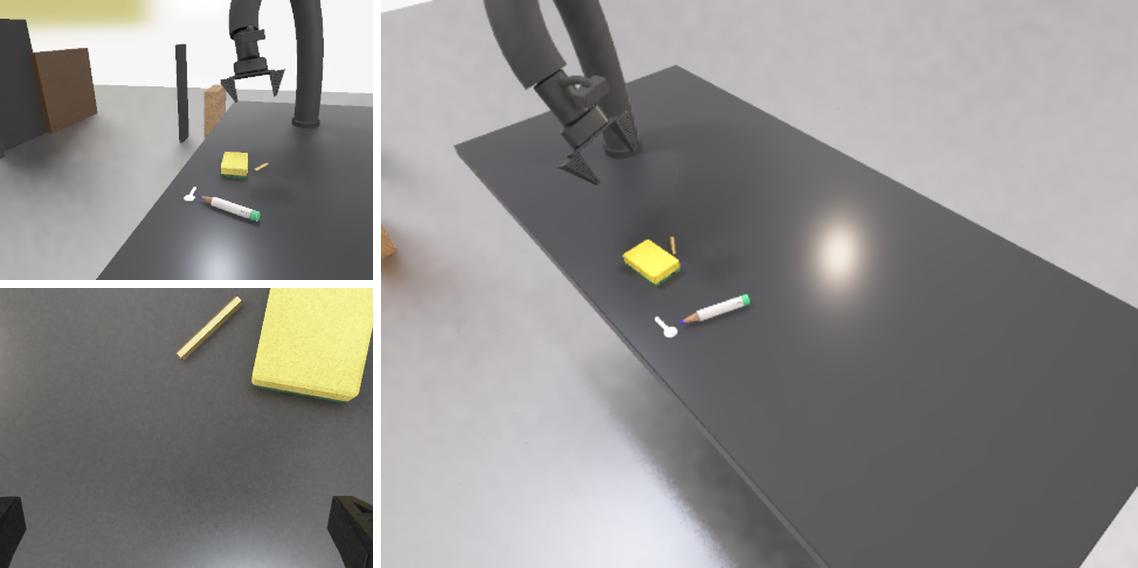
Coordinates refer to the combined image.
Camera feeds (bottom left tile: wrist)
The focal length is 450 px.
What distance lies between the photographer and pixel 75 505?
29.0cm

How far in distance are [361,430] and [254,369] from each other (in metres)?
0.08

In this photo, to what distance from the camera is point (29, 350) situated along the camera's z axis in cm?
30.4

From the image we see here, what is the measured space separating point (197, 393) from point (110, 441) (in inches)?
2.50

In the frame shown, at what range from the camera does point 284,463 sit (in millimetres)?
278

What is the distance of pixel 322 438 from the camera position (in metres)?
0.28

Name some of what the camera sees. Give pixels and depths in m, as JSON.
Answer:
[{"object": "sponge", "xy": [321, 315], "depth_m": 0.260}]

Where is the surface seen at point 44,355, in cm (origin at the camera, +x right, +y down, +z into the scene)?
(-9.4, -4.8, 30.3)

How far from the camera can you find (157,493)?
0.934 ft

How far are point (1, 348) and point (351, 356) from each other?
22.1cm

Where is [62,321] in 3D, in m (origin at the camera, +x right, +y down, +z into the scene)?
(-0.082, -0.070, 0.304)

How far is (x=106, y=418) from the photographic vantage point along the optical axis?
0.29 meters

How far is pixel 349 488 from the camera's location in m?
0.27

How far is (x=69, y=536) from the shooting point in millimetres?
288
